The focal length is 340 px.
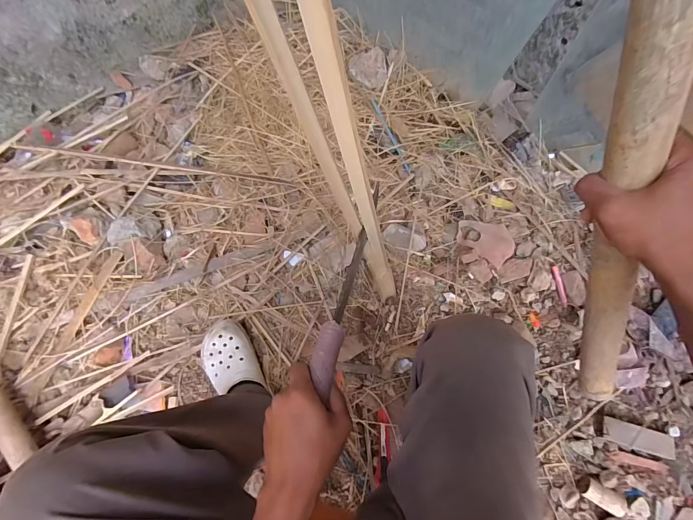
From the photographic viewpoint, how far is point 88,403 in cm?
71.6

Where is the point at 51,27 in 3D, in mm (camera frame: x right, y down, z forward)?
(-675, -534, 787)

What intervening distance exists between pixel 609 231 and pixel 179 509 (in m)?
0.497

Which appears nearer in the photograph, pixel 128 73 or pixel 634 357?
pixel 634 357

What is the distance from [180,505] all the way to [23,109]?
1033mm

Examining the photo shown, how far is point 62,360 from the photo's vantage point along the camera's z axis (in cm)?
71.7

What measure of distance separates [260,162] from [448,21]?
584mm

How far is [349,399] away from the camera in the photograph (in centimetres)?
73.8

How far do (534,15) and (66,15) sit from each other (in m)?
1.055

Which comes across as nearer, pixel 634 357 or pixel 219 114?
pixel 634 357

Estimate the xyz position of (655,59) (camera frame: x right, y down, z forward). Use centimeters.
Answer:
(19.0, -12.3, 21.1)

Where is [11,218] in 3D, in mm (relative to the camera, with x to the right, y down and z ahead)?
(-799, -99, 821)

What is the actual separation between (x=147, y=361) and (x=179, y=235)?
11.48 inches

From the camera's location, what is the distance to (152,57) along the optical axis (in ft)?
3.077

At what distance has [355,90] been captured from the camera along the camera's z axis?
947 mm

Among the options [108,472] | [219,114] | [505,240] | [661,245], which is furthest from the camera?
[219,114]

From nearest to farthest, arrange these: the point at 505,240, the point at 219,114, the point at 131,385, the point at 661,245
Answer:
the point at 661,245 < the point at 131,385 < the point at 505,240 < the point at 219,114

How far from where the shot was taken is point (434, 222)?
33.61 inches

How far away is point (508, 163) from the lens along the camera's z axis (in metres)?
0.876

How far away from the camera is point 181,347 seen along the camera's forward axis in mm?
752

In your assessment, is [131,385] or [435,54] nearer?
[131,385]

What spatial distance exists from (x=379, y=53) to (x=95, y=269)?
909 mm

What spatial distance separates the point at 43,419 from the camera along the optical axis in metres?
0.681
